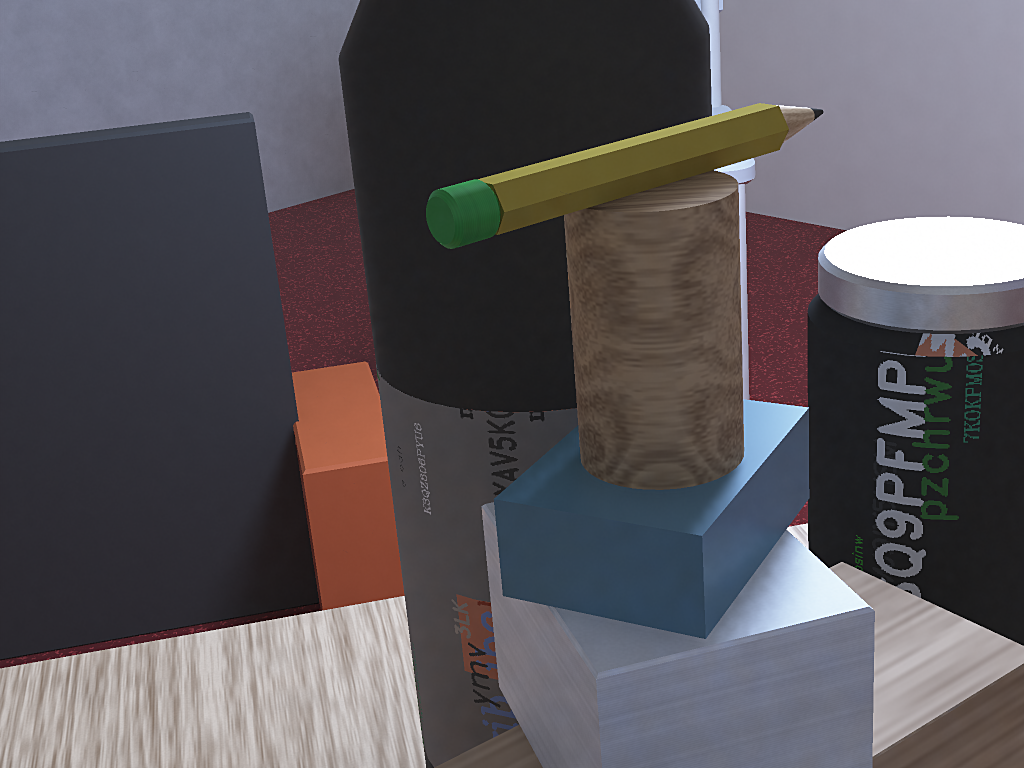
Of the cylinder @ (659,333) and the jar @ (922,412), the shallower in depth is the cylinder.
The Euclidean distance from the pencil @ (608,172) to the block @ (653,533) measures 0.064 m.
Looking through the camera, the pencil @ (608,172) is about 0.251 m away.
